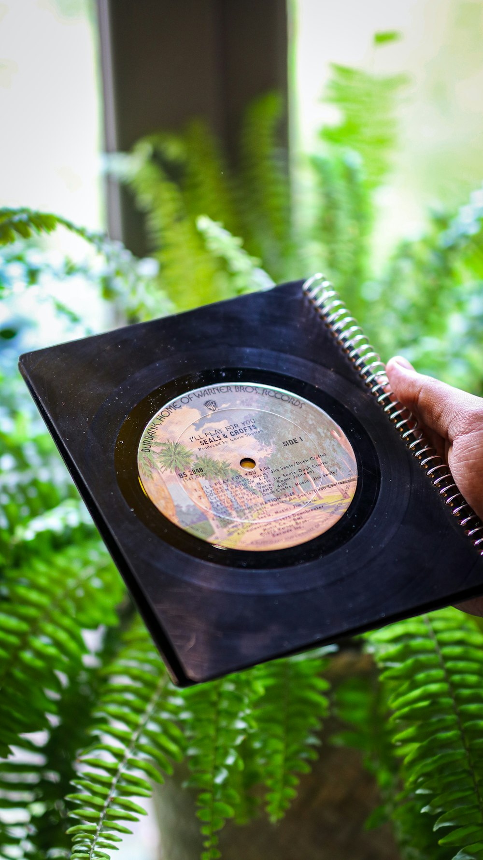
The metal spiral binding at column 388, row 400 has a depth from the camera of 47.8 centimeters.
